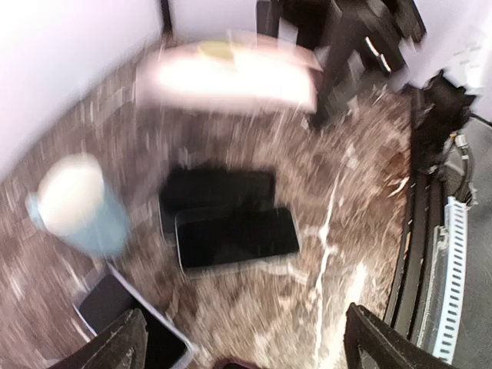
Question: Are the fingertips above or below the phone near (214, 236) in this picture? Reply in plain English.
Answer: In the picture, the fingertips are below the phone near (214, 236).

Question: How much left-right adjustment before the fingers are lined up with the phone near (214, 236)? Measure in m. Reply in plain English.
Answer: The left-right offset of the phone near (214, 236) with respect to the end effector is 0.034 meters to the left.

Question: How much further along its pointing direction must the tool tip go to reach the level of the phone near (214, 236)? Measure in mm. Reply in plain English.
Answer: Looking down the gripper's axis, the fingertips are behind the phone near (214, 236) by 197 millimeters.

